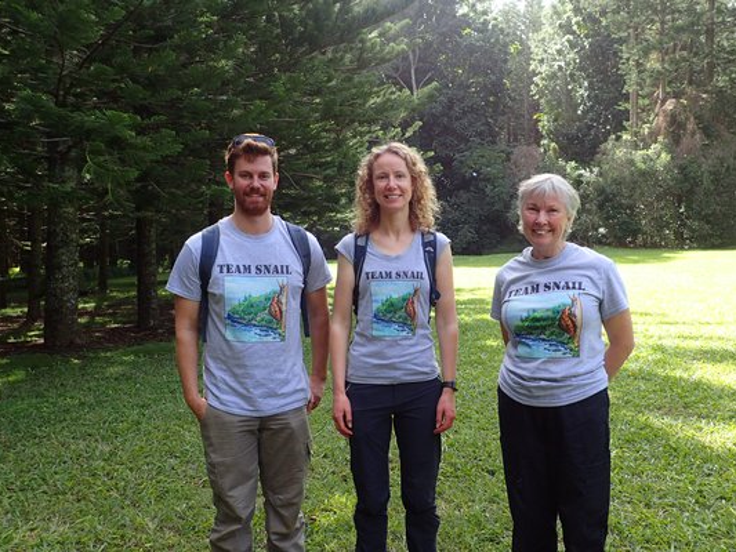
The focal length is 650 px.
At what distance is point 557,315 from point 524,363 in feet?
0.72

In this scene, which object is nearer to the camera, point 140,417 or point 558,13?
point 140,417

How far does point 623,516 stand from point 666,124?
28352 millimetres

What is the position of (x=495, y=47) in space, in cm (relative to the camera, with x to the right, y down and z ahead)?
(680, -1223, 3453)

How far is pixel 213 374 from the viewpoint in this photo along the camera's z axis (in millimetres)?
2352

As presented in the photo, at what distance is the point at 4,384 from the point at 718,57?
30.1 m

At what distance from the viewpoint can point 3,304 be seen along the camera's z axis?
566 inches

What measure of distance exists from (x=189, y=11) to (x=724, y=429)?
611 cm

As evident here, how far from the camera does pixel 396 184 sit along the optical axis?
2.38 metres

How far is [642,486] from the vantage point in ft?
12.1

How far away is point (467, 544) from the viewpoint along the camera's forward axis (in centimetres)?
312

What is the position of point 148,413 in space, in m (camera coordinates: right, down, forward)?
(-1.88, 1.18, 5.60)

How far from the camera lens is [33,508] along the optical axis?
3662mm

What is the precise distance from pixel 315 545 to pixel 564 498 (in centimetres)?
140

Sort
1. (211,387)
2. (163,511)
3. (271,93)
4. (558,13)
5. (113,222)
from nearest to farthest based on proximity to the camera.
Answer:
(211,387), (163,511), (271,93), (113,222), (558,13)

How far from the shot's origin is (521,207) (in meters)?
2.35

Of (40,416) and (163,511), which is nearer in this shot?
(163,511)

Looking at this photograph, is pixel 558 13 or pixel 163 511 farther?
pixel 558 13

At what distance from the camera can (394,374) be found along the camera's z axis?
237 centimetres

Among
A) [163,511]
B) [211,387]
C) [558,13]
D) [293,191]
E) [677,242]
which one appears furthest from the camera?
[558,13]

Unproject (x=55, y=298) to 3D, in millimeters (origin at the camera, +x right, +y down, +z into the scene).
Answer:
(-3815, 279, 8022)

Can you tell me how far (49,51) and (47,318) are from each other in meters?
3.58

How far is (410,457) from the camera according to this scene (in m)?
2.44
